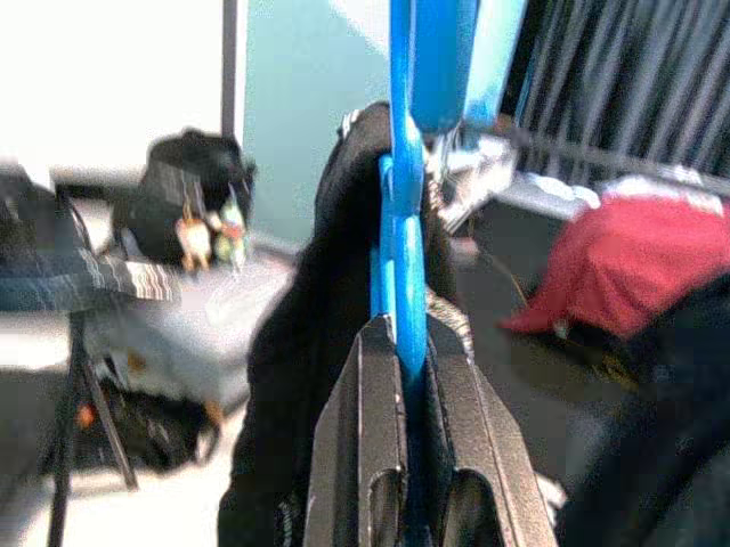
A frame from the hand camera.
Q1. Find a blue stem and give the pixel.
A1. 404,171

